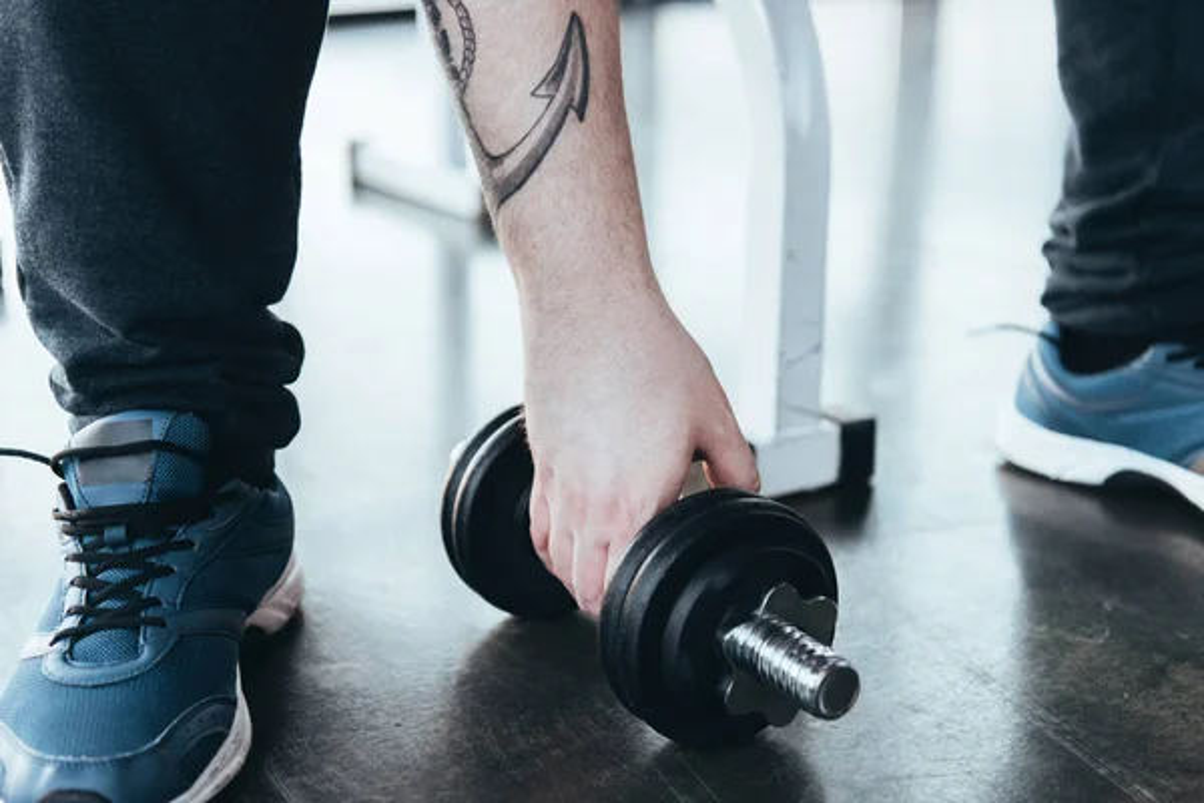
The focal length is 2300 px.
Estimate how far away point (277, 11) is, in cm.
138.3
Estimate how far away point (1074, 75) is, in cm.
173.1
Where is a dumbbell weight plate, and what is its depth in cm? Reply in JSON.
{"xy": [699, 605], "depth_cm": 128.8}
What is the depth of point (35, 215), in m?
1.389
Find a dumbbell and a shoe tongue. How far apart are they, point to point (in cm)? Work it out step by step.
Dumbbell: at (671, 597), depth ≈ 128.6 cm
Shoe tongue: at (131, 490), depth ≈ 138.8 cm
Difference across the image ≈ 32.7 cm
Depth difference = 138.8 − 128.6 = 10.2 cm
Straight-line distance = √(difference across the image² + depth difference²) = √(32.7² + 10.2²) = 34.3 cm
